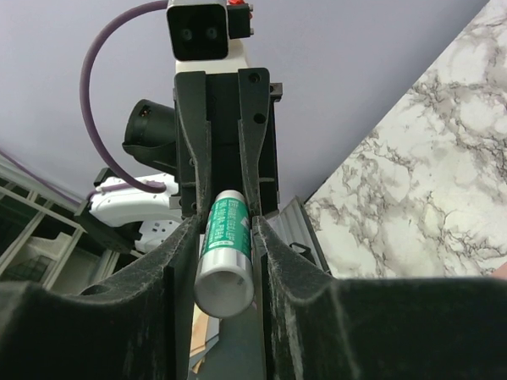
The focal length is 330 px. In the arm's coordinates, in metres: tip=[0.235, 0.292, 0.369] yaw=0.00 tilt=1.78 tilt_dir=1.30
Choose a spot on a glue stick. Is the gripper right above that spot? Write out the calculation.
Glue stick: at (228, 245)
Going straight down, the gripper lands at: (225, 222)
Error right in the picture ~ 0.010 m
Error up in the picture ~ -0.028 m
Picture right, in the arm's axes = (cos(yaw), sin(yaw)) = (cos(0.00), sin(0.00)) = (1.000, 0.000)
Picture up, in the arm's axes = (-sin(yaw), cos(yaw)) = (0.000, 1.000)
Move = error right * picture right + error up * picture up = 0.010 * (1.000, 0.000) + (-0.028) * (0.000, 1.000) = (0.010, -0.028) m
Goal = tip + move = (0.235, 0.292) + (0.010, -0.028) = (0.245, 0.264) m
Distance to move = sqrt(0.010**2 + (-0.028)**2) = 0.030 m
Lined up (within 0.02 m)? 0.030 >= 0.02, so no
